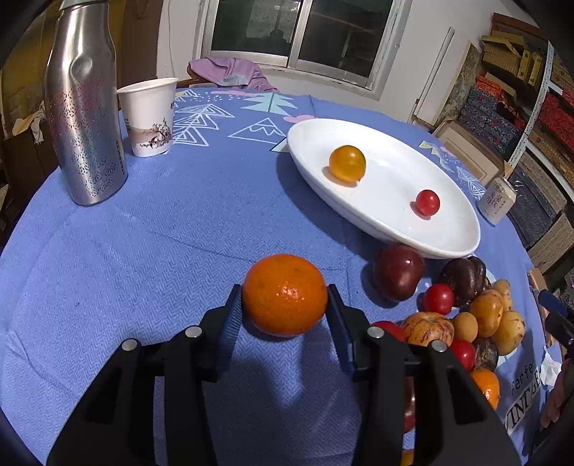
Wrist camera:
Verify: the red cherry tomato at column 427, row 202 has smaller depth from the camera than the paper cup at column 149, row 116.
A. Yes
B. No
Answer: B.
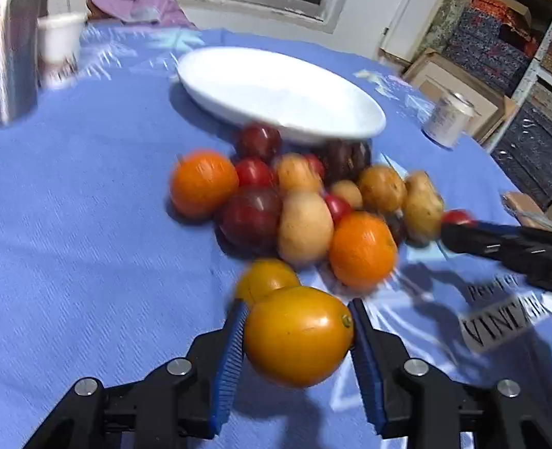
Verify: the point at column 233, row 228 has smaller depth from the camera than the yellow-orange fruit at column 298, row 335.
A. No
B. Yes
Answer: A.
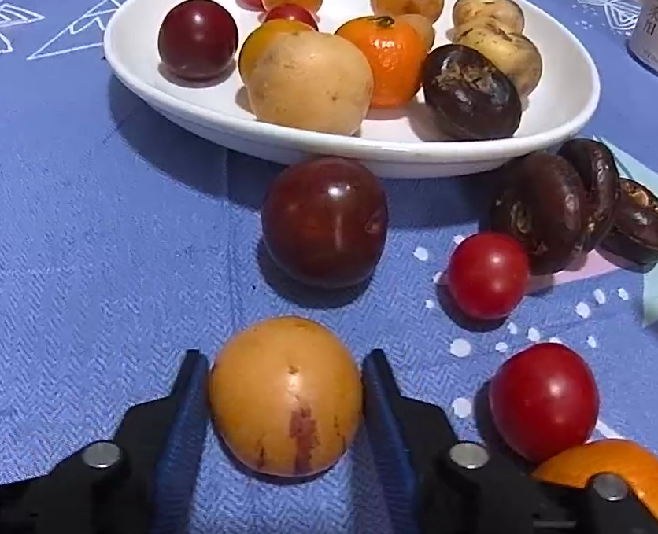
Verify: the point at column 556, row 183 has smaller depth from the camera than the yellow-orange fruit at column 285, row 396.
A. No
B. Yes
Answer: A.
